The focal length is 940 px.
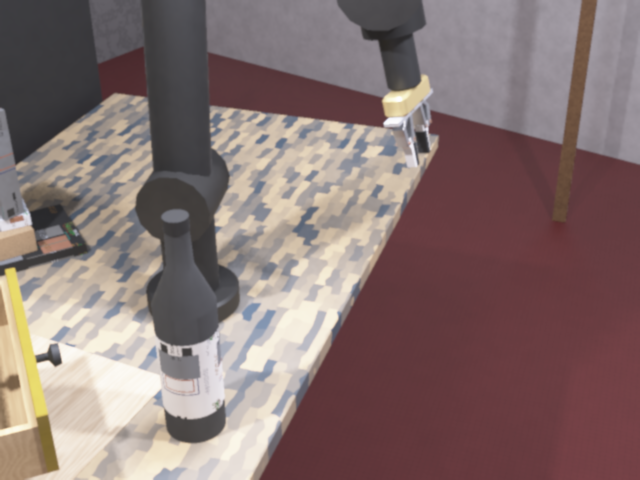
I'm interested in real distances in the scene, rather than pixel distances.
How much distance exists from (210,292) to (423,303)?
196.3 cm

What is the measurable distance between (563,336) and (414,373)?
0.493 m

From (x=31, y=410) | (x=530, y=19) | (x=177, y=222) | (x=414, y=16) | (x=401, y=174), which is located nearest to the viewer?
(x=31, y=410)

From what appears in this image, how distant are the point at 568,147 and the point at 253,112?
1.594 m

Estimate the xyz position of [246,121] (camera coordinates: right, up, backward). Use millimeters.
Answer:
(-156, 251, -2001)

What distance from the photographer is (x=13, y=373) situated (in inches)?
43.20

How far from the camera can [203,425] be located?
45.39 inches

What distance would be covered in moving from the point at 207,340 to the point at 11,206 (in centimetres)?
54.9

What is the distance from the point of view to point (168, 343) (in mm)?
1089

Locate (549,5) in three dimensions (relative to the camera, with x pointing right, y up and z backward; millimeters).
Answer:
(916, 936, -3766)

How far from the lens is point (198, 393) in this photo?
1.125m

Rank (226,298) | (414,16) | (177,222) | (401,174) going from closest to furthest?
1. (177,222)
2. (414,16)
3. (226,298)
4. (401,174)

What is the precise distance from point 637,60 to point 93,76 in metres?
2.334

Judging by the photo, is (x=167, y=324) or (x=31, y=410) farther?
(x=167, y=324)

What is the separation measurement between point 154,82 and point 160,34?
68 mm

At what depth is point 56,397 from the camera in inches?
48.76

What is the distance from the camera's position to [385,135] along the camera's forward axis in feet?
6.343

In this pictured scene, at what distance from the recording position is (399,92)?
3.875ft

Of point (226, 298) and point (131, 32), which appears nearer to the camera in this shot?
point (226, 298)

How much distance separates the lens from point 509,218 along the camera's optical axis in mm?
3457

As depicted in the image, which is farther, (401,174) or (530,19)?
(530,19)

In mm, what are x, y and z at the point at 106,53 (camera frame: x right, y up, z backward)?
(-1110, 970, -4905)

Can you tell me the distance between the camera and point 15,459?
940 millimetres
